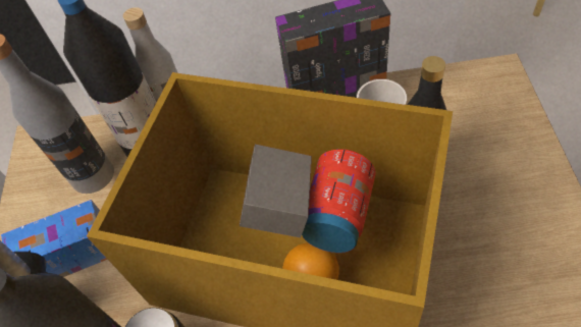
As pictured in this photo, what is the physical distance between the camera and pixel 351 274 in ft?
2.561

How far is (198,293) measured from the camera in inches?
26.83

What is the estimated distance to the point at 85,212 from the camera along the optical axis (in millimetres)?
807

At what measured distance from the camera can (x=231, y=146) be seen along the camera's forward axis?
2.773 ft

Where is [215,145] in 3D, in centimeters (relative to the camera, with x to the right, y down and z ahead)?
(-11.9, -2.9, 85.6)

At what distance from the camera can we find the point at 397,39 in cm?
136.5

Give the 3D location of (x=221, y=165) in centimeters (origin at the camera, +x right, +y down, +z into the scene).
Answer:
(-11.5, 0.4, 90.3)

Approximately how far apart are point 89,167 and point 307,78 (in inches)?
14.90

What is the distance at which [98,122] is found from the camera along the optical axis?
39.84 inches

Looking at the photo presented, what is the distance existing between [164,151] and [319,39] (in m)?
0.275

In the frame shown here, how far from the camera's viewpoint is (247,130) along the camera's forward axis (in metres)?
0.800

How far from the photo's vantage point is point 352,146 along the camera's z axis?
76.0cm

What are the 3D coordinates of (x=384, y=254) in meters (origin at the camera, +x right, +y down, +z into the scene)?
(0.142, 0.136, 0.794)

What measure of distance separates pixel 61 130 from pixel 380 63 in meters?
0.498

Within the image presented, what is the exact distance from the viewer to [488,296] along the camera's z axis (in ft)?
2.433
